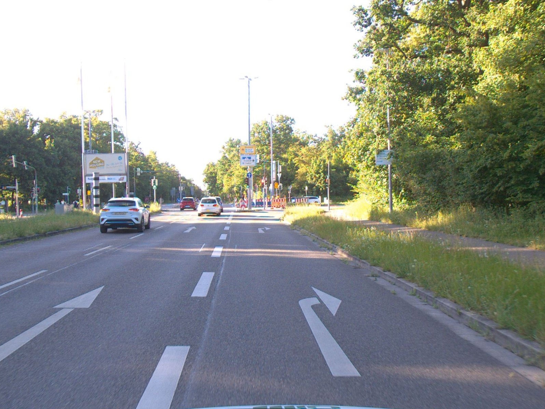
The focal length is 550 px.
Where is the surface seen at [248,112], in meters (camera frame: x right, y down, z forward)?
(-2.75, -9.99, 62.75)

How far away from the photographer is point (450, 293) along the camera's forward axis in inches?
324

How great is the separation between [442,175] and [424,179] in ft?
6.32

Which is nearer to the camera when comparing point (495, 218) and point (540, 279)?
point (540, 279)

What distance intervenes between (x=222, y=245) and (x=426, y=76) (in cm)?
1456

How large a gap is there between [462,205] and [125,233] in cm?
1434

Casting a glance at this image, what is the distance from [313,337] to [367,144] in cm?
2728

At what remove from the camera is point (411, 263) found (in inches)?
416

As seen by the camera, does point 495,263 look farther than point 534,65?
No

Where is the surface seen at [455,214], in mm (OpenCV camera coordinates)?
(7120, 365, 21486)

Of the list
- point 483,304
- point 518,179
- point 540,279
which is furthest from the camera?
point 518,179

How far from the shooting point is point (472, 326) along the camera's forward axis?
6.93 meters

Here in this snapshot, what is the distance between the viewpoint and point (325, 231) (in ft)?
66.6

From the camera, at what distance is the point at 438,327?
6817 millimetres

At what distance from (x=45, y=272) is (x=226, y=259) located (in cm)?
444

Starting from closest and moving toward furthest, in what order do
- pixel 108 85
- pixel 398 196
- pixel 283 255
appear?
pixel 283 255, pixel 398 196, pixel 108 85

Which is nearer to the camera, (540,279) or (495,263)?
(540,279)

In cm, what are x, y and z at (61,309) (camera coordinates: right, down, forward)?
(-302, 143, 785)

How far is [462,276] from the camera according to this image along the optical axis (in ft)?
27.3

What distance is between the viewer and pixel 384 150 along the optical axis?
2904 centimetres

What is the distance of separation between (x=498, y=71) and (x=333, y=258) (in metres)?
12.6

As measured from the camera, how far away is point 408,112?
3193cm

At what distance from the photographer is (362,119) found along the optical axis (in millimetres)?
34062
